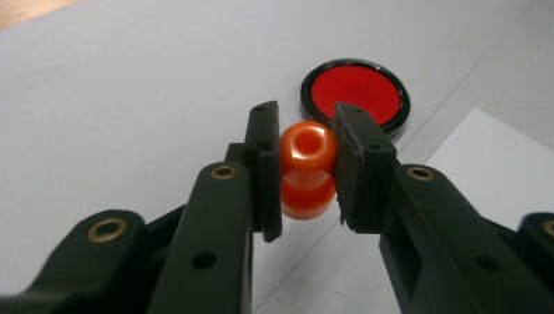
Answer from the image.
Q1. i need the depth for the point at 495,112
[inches]
A1. The depth is 7.8 in.

Q2. i need the depth for the point at 299,97
[inches]
A2. The depth is 8.1 in.

Q3. i need the depth for the point at 274,44
[inches]
A3. The depth is 9.4 in.

